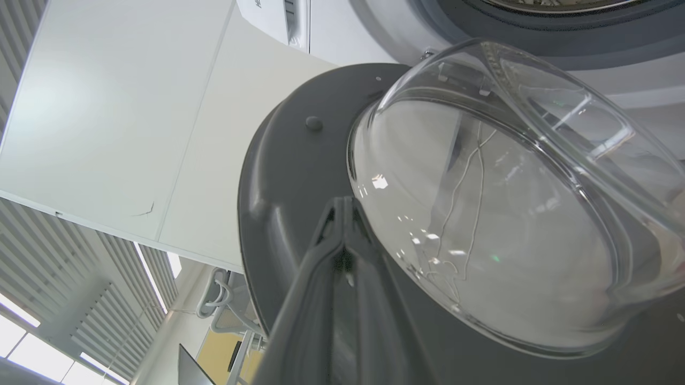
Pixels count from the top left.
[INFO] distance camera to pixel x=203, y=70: 90.0 centimeters
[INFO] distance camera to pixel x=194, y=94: 89.4 centimeters
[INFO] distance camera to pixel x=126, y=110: 87.9 centimeters
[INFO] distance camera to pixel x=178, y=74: 89.5 centimeters
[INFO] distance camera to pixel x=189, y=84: 89.7 centimeters
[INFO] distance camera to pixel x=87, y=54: 88.6 centimeters
